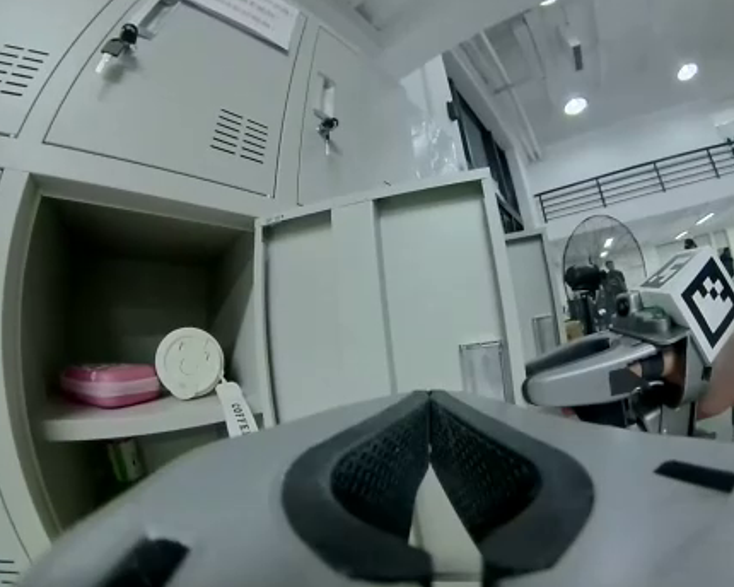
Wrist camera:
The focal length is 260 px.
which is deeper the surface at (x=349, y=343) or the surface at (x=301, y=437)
the surface at (x=349, y=343)
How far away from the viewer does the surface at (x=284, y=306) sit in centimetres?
about 28.6 centimeters
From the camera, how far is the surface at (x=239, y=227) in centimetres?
about 29.9 centimeters
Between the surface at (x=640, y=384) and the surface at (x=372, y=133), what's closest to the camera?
the surface at (x=640, y=384)
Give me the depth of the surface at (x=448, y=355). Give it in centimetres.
about 21.1 centimeters
